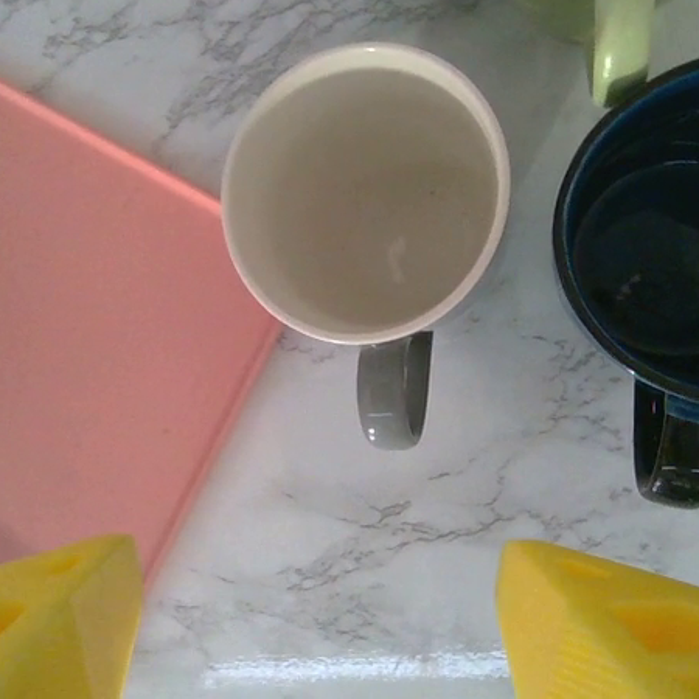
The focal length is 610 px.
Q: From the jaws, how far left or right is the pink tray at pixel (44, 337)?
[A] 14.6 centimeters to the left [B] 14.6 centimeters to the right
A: A
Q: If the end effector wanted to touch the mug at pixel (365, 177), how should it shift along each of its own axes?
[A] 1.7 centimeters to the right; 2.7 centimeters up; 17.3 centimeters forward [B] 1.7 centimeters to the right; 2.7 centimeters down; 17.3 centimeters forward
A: A
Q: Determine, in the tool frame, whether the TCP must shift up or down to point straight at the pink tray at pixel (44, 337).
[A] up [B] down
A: B
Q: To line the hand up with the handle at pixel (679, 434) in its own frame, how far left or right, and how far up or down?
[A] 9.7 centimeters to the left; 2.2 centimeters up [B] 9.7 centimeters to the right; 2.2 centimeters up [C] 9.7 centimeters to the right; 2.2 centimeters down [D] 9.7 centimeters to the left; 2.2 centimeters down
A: C
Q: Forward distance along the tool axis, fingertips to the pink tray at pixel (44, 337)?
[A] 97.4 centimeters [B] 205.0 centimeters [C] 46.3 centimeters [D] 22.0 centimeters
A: D
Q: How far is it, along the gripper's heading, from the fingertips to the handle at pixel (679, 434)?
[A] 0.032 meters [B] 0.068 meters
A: B
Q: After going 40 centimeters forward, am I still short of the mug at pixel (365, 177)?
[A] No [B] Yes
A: A
